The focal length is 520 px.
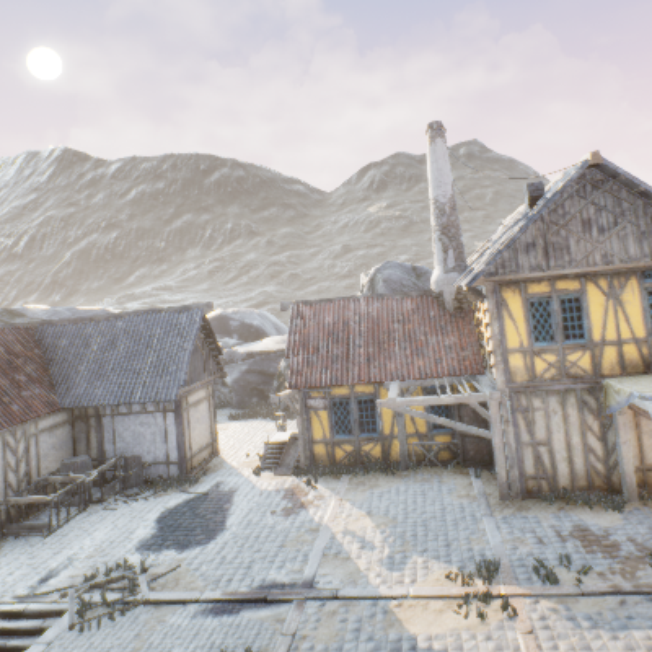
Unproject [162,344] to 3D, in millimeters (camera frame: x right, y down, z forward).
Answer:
(-6037, 574, 19721)

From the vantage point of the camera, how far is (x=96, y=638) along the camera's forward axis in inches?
428

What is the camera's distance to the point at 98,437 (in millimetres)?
19724

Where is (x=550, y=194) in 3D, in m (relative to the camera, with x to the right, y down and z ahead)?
(6.15, -3.63, 13.79)

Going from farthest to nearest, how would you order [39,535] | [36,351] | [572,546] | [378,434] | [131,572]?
[36,351], [378,434], [39,535], [131,572], [572,546]

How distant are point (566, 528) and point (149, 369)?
13871mm

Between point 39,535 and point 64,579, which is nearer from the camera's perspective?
point 64,579

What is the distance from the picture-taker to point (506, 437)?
14.6m

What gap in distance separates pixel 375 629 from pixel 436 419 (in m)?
6.03

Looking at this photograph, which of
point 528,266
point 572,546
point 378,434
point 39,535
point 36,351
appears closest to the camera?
point 572,546

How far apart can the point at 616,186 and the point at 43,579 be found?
1726cm

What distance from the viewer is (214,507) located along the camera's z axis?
1658cm

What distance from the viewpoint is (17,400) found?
1776 centimetres

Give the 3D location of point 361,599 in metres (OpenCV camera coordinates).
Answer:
(0.70, 5.23, 11.02)

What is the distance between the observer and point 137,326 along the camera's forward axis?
66.9ft

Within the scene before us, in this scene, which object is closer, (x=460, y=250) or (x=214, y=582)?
(x=214, y=582)

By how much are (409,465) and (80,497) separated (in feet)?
33.9

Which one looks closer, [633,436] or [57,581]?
[57,581]

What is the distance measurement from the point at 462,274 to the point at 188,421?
11185 mm

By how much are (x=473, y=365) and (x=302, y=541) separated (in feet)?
25.1

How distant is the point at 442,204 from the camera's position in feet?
62.4

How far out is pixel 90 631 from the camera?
11.1 m

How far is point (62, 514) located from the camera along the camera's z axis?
17077 millimetres
